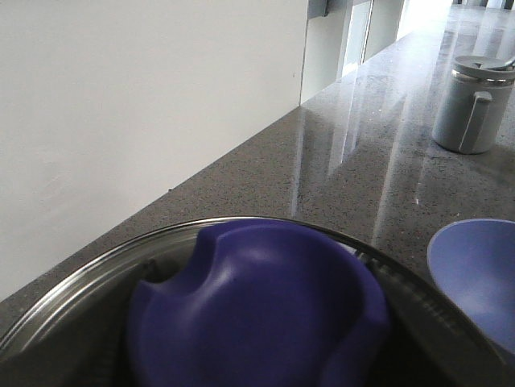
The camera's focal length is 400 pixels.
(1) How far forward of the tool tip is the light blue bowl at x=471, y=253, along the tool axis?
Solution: 21.6 cm
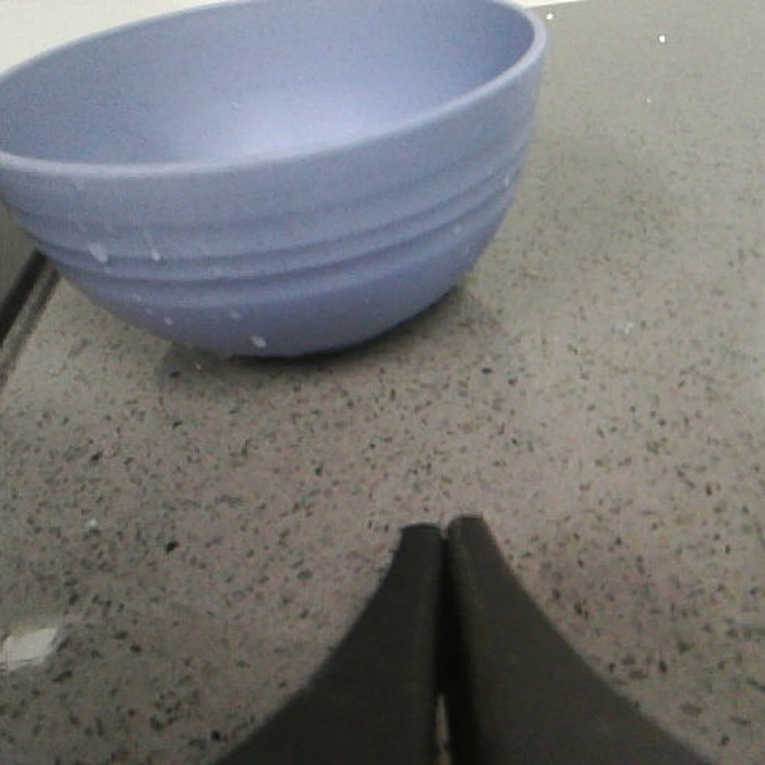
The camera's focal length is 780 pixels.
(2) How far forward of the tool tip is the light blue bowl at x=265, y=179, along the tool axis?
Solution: 5.5 cm
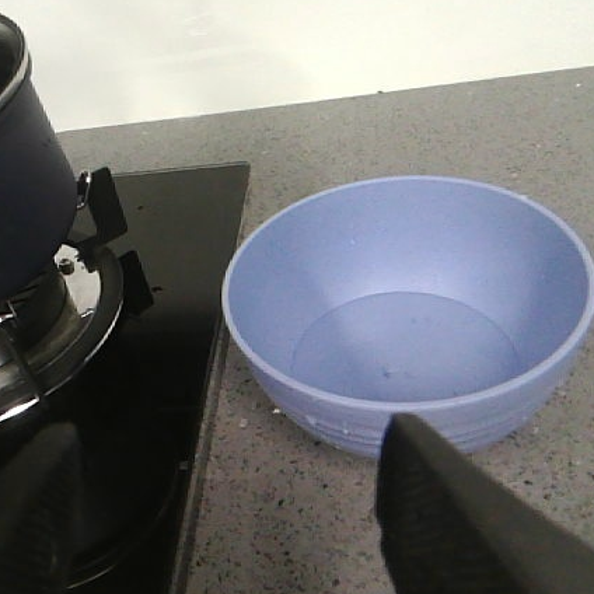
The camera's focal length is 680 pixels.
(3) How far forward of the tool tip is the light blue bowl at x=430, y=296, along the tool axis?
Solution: 24.3 cm
